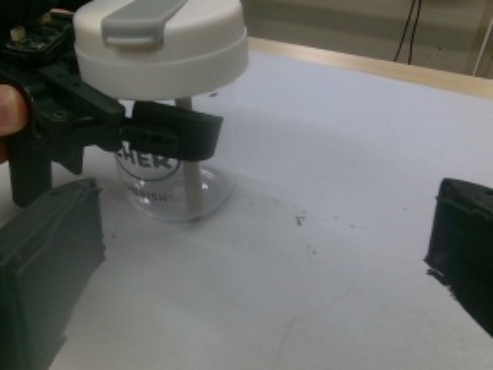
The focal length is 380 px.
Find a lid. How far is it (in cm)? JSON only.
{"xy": [161, 50], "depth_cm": 15.7}
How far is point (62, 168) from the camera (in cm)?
27.5
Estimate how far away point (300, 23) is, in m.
1.515
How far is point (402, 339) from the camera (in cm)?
16.1
